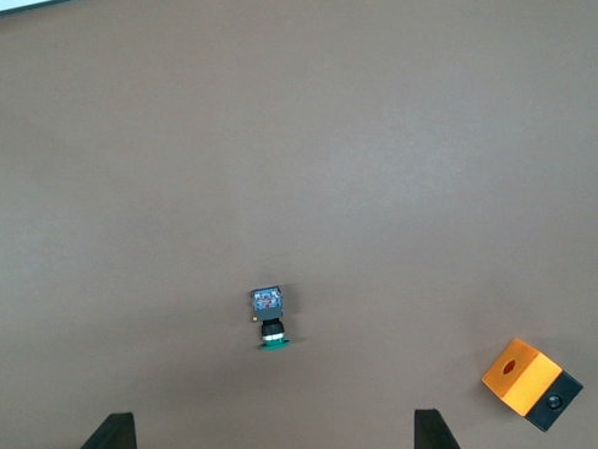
Query: Point to any block. (Use "n/a" if it's out of view.)
Result: 528,383
Query: So how far away from us is the spot at 310,189 in this picture? Answer in centimeters. Round it. Number only.
Result: 62
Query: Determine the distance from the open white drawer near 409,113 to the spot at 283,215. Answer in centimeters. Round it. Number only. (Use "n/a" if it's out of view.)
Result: n/a
Query: The spot at 404,363 is how far from the camera? Answer in centimeters. Round it. Number only.
Result: 61
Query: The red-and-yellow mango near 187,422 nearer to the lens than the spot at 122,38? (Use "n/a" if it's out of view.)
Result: n/a
Query: What is the depth value of the green button? Answer in centimeters. Round it. Number only. (Use "n/a" if it's out of view.)
Result: 60
